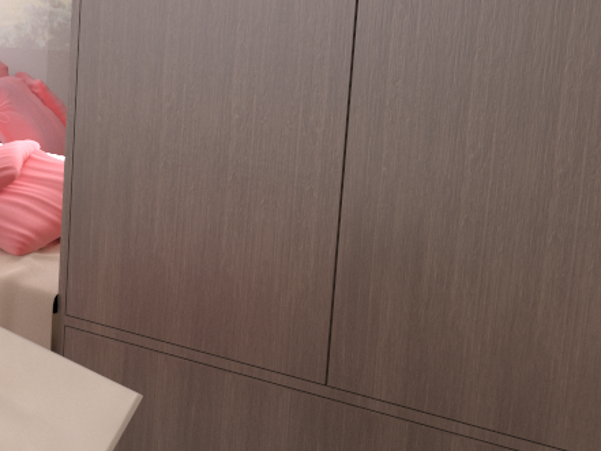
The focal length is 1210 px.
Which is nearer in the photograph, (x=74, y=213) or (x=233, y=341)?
(x=233, y=341)

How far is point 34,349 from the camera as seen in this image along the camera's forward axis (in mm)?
1783

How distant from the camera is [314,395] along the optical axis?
2.49 meters

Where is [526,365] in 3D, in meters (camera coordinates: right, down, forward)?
(0.42, 0.26, 2.23)

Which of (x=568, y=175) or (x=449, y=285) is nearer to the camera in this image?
(x=568, y=175)

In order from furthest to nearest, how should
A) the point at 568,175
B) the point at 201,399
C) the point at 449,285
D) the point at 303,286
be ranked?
1. the point at 201,399
2. the point at 303,286
3. the point at 449,285
4. the point at 568,175

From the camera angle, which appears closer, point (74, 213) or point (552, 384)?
point (552, 384)

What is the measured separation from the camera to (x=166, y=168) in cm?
259

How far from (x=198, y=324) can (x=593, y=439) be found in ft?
2.88

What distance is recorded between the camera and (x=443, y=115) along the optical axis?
223 centimetres

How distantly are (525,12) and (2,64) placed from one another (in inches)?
83.6

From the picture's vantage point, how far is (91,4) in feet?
8.63

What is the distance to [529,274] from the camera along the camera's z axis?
219cm

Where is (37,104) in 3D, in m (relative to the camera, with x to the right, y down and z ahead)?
(-0.79, -0.37, 3.73)

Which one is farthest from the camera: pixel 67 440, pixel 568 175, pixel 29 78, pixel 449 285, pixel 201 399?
pixel 29 78

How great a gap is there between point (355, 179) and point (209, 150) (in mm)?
346

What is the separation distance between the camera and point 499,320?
224cm

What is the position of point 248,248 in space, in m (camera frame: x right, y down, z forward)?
(-0.10, 0.05, 2.52)

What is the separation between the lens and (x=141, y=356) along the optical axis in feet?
8.90

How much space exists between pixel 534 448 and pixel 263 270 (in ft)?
2.15

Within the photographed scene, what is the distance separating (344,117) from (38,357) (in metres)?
0.83

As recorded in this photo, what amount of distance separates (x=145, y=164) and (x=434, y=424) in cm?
83

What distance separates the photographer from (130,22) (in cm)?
258
